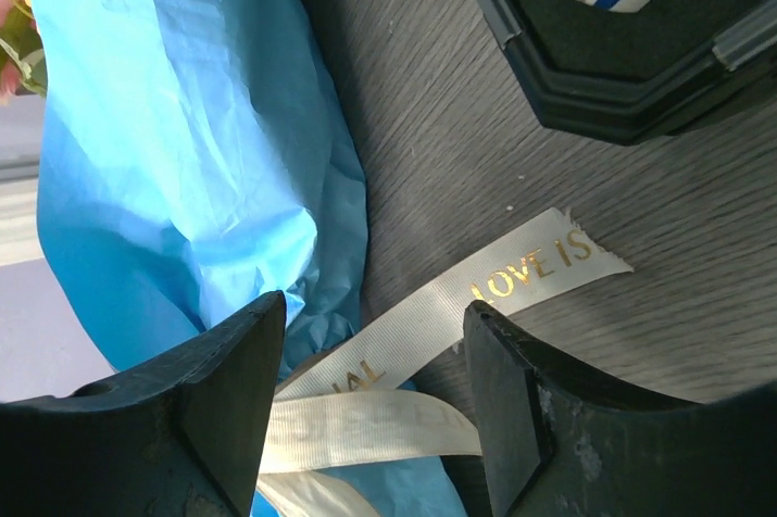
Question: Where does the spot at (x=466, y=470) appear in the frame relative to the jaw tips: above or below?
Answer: The spot at (x=466, y=470) appears below the jaw tips in the frame.

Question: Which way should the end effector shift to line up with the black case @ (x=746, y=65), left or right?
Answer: From what I can see, right.

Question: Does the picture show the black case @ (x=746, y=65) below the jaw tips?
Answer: No.

